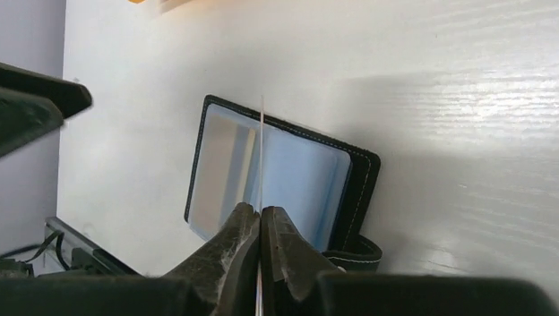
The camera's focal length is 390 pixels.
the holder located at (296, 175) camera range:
21.9cm
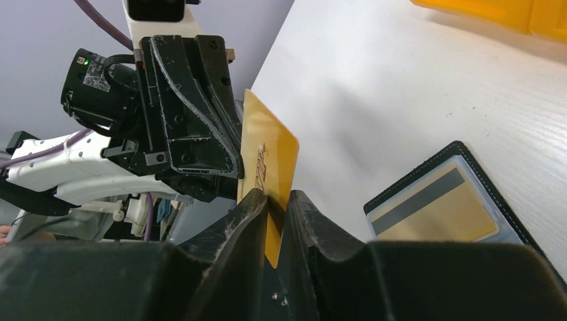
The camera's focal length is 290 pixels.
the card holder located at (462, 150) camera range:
21.2cm
